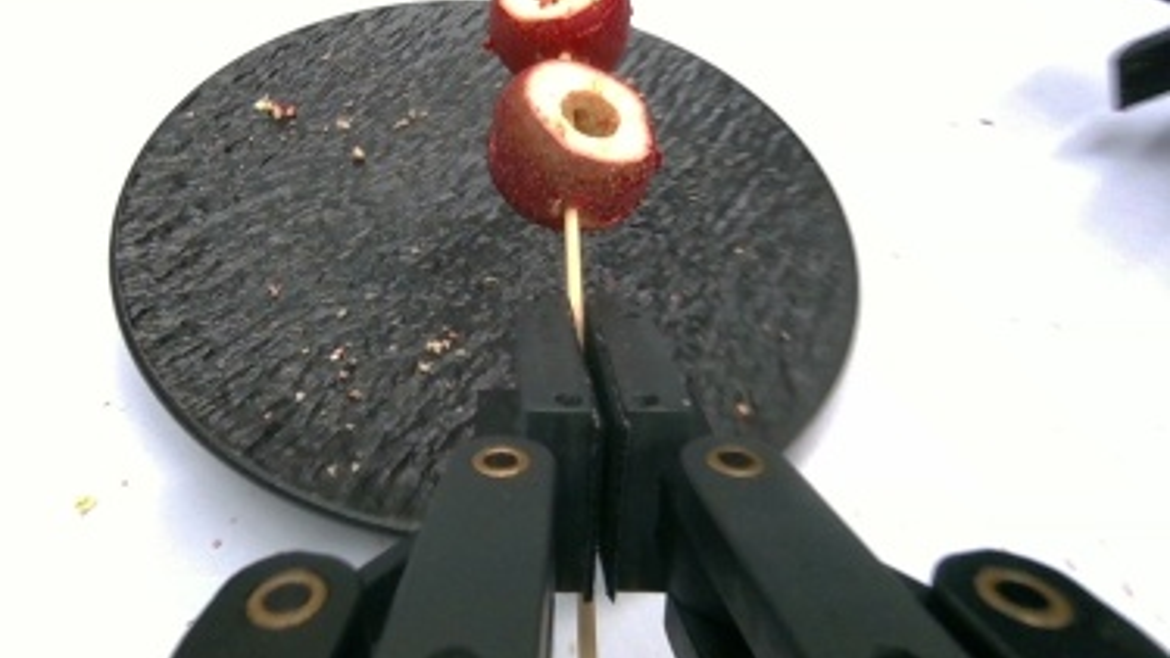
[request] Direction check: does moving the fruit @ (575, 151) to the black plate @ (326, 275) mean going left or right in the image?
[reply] left
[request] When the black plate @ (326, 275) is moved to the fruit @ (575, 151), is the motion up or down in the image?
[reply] up
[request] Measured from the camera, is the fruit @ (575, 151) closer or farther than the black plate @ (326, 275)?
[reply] closer
